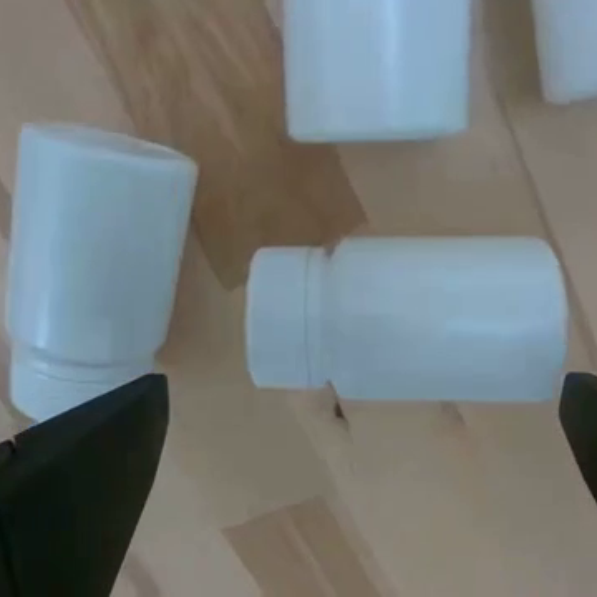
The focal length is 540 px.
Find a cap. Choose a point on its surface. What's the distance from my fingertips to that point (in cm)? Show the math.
Where the fingertips would meet: pixel (368, 393), depth ~ 10.9 cm
Cap: pixel (286, 364), depth ~ 12.4 cm
Forward = object depth - fingertip depth = 12.4 - 10.9 = 1.5 cm
Right of the fingertips ~ -1.7 cm
Down from the fingertips ~ -0.4 cm
Distance = sqrt(forward**2 + right**2 + down**2) = sqrt(1.5**2 + (-1.7)**2 + (-0.4)**2) = 2.3 cm
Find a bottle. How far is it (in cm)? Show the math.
Location: (400, 317)
Edge pixels: (246, 319), (566, 319)
Size in the image = 566 - 246 = 320 px
True size ~ 6.9 cm
Depth = focal length * true size / size in the image = 540 * 6.9 / 320 = 11.6 cm
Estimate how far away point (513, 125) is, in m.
0.138
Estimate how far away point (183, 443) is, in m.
0.174
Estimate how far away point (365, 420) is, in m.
0.166
